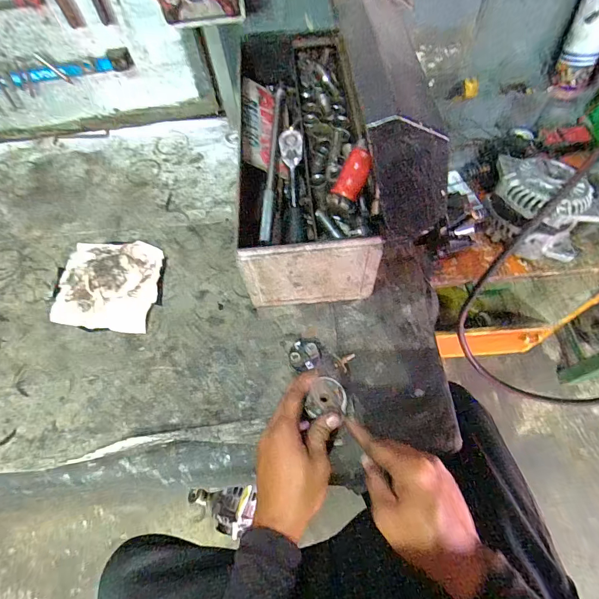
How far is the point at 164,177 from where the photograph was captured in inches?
28.58

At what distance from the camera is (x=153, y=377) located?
0.54m

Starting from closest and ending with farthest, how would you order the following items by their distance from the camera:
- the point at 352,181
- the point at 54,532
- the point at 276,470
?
the point at 276,470 < the point at 352,181 < the point at 54,532

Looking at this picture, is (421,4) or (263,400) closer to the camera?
(263,400)

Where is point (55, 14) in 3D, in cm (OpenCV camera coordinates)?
(-41.5, -48.4, 61.3)

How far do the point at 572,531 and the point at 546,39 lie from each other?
1.13 m

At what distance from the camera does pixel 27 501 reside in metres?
0.99

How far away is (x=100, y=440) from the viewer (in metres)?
0.50

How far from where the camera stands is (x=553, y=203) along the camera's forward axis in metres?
0.55

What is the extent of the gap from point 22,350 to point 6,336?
0.156 feet

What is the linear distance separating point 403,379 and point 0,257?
73.5cm

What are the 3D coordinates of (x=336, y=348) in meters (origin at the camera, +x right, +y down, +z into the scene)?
(0.054, 0.072, 0.534)

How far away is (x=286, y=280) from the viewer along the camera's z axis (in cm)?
50.4

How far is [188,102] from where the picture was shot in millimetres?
773

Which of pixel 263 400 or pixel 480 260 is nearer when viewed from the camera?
pixel 263 400

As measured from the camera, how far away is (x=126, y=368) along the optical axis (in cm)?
54.6

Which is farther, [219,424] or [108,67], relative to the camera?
[108,67]

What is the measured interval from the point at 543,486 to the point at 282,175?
40.57 inches

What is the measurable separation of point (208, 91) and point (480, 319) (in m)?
0.92

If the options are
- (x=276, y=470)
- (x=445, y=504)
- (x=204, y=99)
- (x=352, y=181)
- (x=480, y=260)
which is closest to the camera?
(x=445, y=504)

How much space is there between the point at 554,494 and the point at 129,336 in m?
1.09

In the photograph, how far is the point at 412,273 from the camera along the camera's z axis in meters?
0.58

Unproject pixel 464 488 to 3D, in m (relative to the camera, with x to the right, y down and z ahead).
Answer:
(0.196, 0.224, 0.428)
